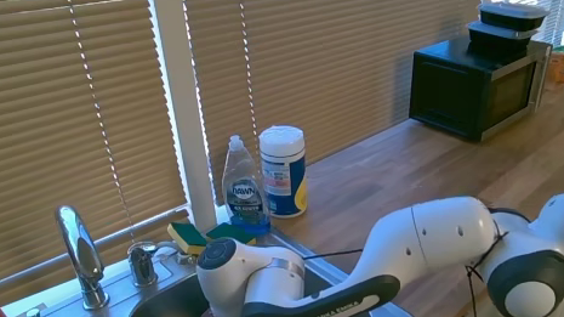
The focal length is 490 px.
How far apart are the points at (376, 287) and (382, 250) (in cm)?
5.5
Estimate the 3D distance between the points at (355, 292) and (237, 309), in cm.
24.1
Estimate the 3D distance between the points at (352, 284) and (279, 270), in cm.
13.8
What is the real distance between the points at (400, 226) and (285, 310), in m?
0.21
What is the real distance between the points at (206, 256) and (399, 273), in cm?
31.3
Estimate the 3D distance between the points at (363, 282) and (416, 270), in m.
0.09
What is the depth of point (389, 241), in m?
0.74
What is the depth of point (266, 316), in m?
0.73
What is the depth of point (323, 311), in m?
0.73
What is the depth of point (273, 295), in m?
0.76
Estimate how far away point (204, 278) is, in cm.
80.1
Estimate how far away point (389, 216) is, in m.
0.77
